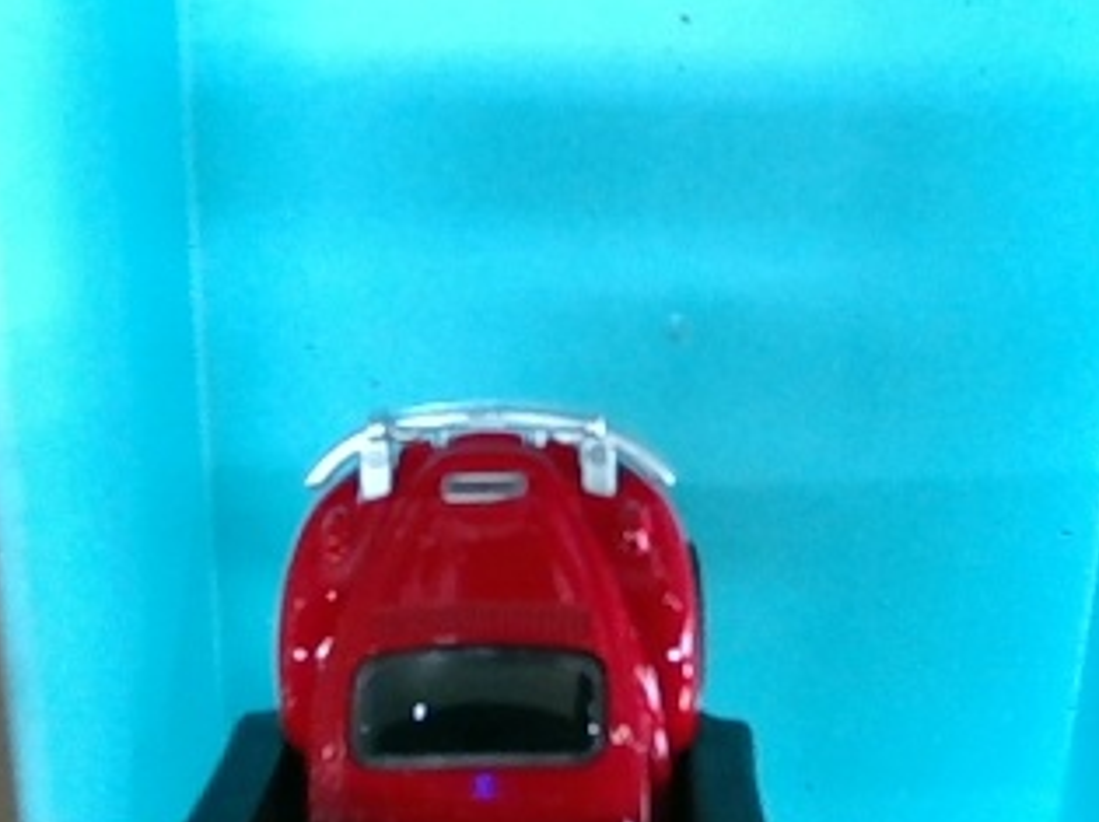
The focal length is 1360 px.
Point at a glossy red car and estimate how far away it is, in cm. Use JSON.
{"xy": [491, 669], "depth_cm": 13.0}
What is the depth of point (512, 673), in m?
0.13
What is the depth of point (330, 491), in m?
0.16
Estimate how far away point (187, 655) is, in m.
0.30
